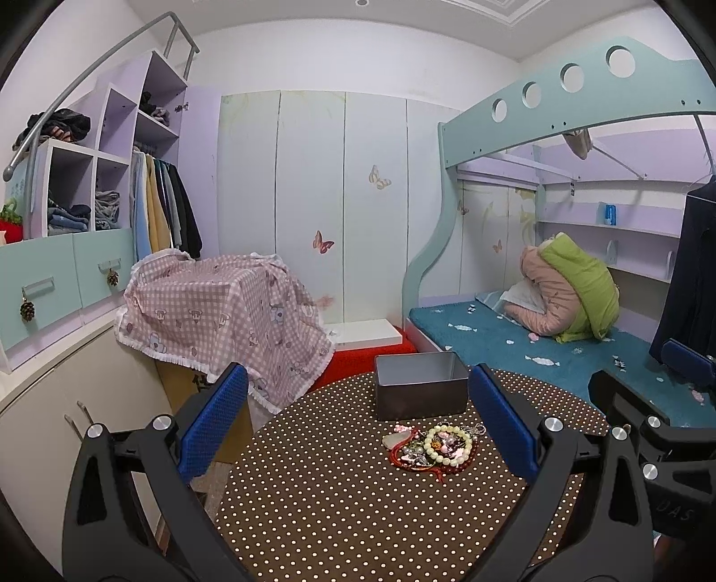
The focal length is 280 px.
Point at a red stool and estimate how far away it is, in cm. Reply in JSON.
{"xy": [363, 358], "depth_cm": 138.2}
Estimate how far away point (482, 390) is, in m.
0.09
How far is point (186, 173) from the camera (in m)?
1.23
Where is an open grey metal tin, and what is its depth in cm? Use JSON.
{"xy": [421, 391], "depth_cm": 36.5}
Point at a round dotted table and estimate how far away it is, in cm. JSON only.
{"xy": [349, 502], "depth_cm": 23.5}
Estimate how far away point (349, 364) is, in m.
1.37
